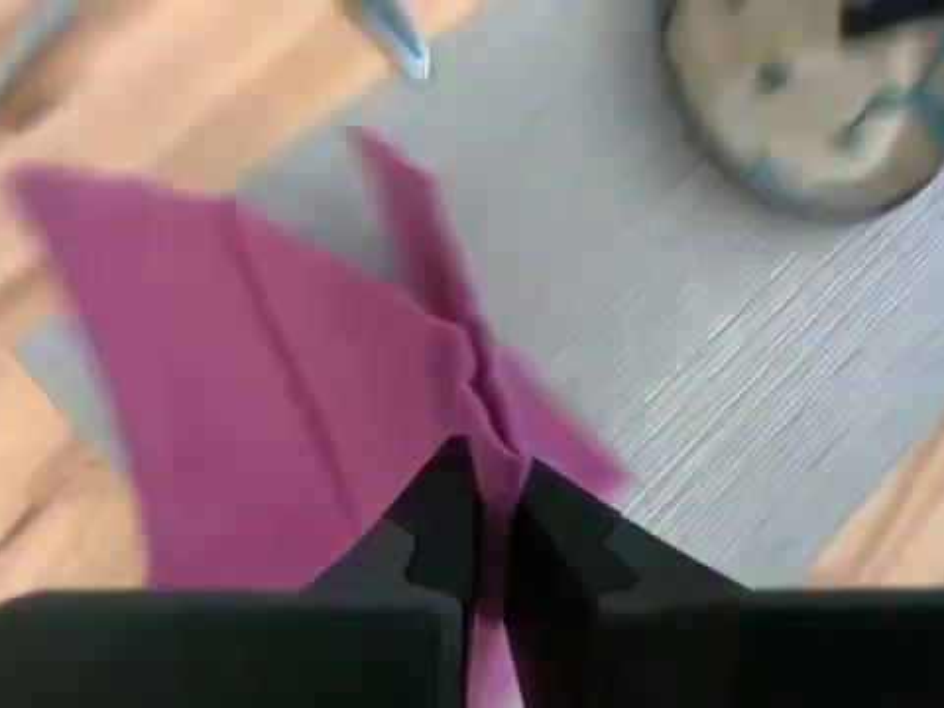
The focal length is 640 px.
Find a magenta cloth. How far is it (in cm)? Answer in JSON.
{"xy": [295, 376], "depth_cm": 29.7}
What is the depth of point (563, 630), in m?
0.07
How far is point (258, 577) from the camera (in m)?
0.29
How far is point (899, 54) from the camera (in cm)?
40.9
